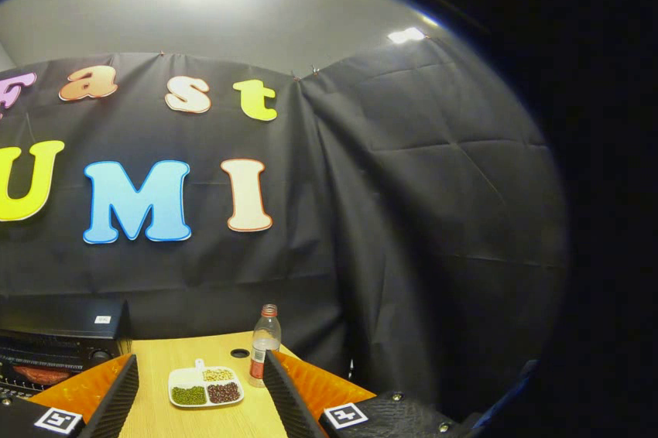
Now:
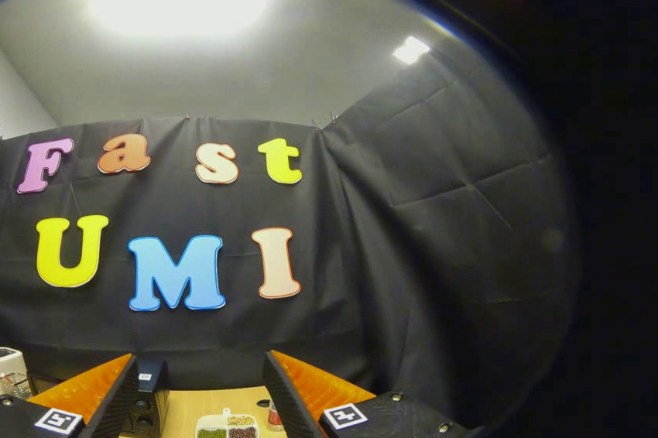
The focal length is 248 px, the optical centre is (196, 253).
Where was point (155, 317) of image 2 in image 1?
[113, 251]
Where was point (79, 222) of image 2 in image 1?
[32, 149]
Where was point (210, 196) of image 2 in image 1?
[178, 124]
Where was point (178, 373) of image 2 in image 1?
[140, 316]
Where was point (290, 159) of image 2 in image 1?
[266, 99]
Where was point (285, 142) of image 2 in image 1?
[262, 83]
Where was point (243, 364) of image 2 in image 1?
[211, 306]
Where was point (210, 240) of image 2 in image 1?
[176, 165]
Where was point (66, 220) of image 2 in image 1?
[18, 148]
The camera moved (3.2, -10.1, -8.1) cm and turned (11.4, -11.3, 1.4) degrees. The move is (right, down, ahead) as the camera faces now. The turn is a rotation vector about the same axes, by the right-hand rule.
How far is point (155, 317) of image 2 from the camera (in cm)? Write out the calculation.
Match in image 1: (113, 251)
Lens distortion: too large to triangulate
Depth by eye ≈ 78.2 cm
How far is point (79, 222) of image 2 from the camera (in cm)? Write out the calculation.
Match in image 1: (32, 149)
Lens distortion: too large to triangulate
Depth by eye ≈ 84.9 cm
